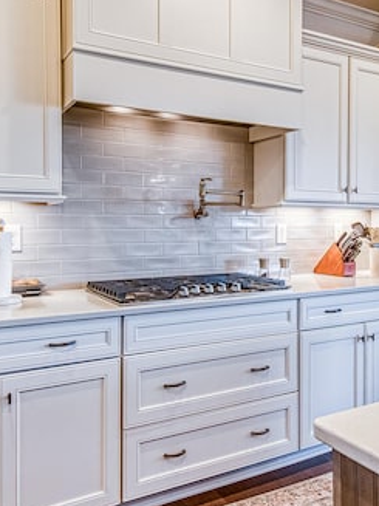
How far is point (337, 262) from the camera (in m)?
3.143
